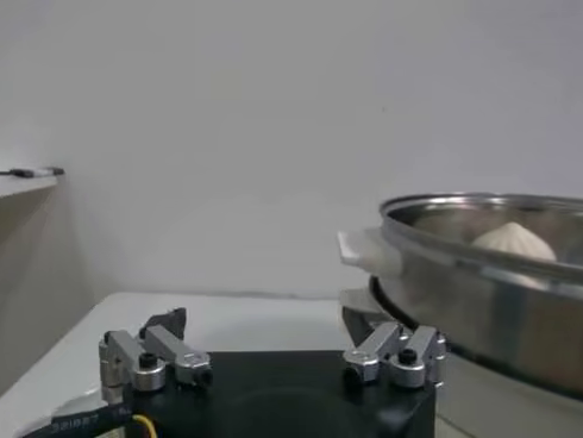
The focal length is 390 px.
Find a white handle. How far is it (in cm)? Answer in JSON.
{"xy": [367, 252], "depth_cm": 31.3}
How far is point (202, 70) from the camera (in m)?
0.64
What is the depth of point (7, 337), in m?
0.77
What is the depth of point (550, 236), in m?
0.40
